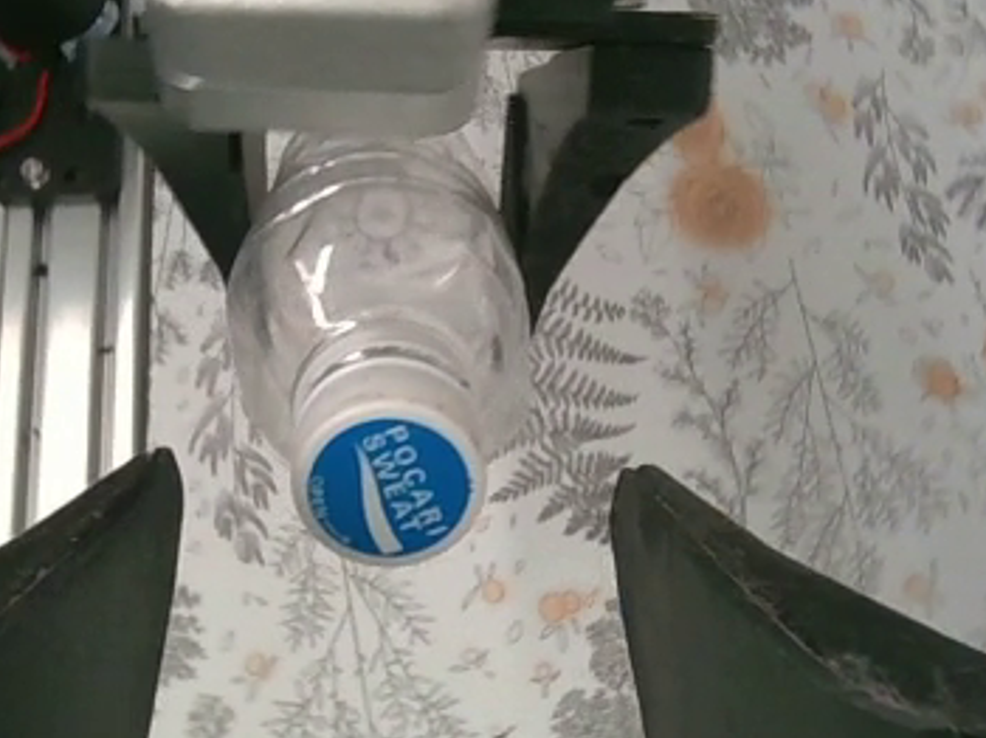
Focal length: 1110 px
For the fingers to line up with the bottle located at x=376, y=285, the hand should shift 0.4 cm left.
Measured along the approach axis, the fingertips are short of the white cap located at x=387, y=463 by 1.1 cm.
